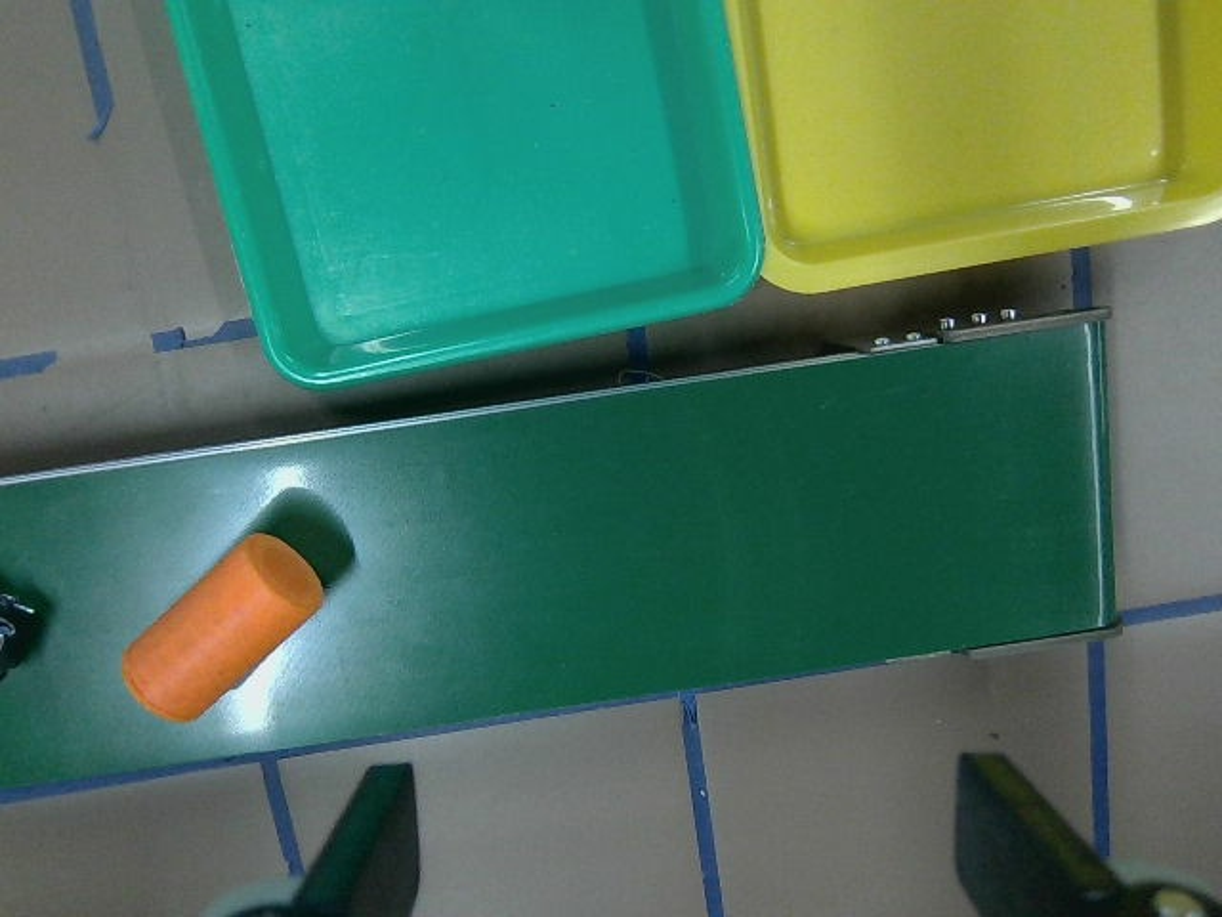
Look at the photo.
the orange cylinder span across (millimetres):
43
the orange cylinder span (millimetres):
94
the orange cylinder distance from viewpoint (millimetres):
387
